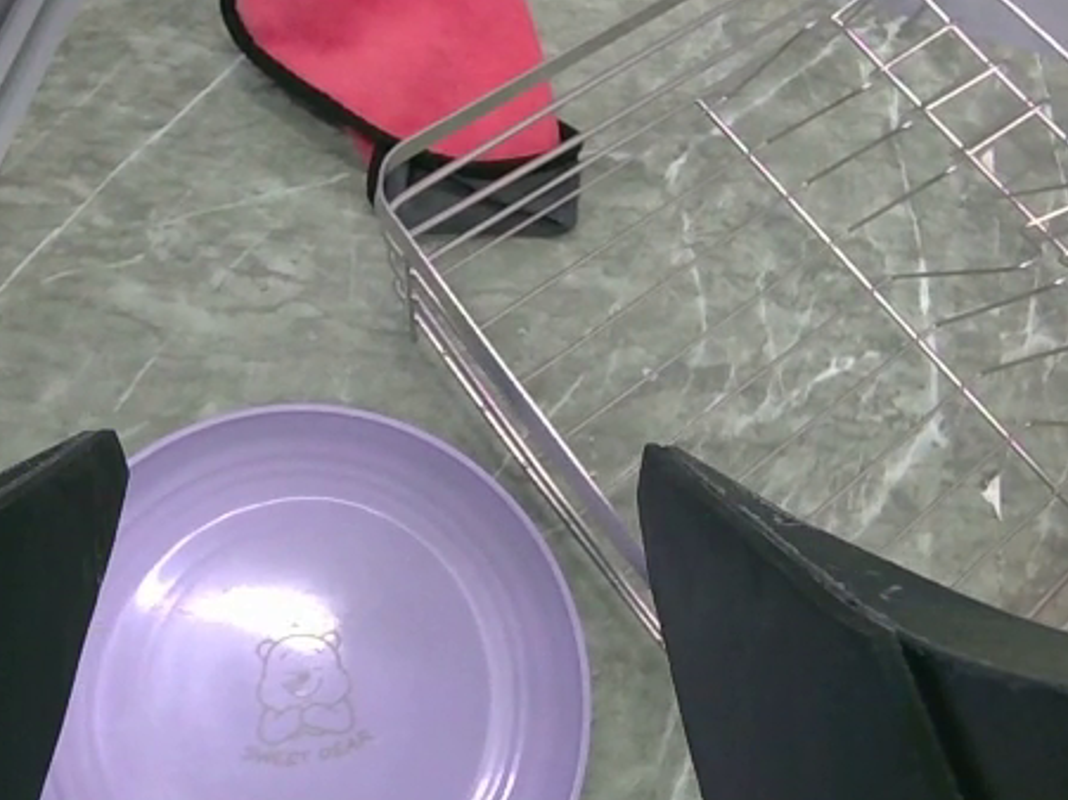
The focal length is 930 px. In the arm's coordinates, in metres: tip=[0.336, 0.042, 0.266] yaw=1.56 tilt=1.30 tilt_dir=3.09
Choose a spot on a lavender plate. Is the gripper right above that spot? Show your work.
Lavender plate: pixel (327, 711)
Where the gripper would land: (318, 624)
Offset right in the image: about 0.005 m
Offset up in the image: about -0.030 m
Image right, in the arm's axes = (cos(yaw), sin(yaw)) = (cos(1.56), sin(1.56)) = (0.011, 1.000)
Image up, in the arm's axes = (-sin(yaw), cos(yaw)) = (-1.000, 0.011)
Move = offset right * image right + offset up * image up = 0.005 * (0.011, 1.000) + (-0.030) * (-1.000, 0.011) = (0.030, 0.005) m
New position = tip + move = (0.336, 0.042) + (0.030, 0.005) = (0.366, 0.047) m
Distance to move = sqrt(0.030^2 + 0.005^2) = 0.030 m
Lined up (within 0.02 m)? 0.030 >= 0.02, so no
